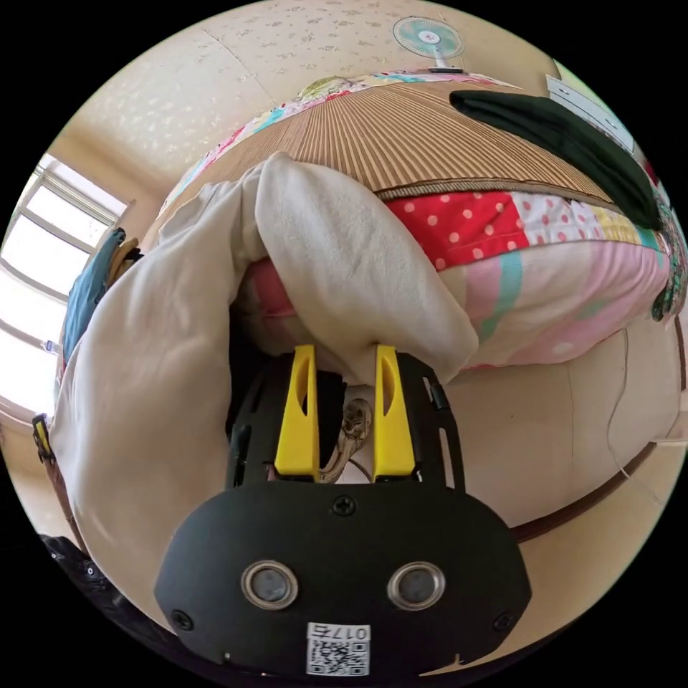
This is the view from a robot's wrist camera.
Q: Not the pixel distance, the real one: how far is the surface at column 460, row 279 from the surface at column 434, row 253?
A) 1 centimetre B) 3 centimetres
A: B)
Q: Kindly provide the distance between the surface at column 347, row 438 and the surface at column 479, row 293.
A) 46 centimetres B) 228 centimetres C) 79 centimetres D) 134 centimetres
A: A)
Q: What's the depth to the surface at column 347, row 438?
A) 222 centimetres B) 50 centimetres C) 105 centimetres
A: B)
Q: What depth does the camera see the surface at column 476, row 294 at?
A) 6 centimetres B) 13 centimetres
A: B)
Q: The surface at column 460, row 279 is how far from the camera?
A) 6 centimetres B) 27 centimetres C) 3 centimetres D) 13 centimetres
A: D)
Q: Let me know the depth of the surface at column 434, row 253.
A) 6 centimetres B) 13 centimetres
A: B)
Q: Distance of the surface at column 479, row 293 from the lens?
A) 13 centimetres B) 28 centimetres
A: A)
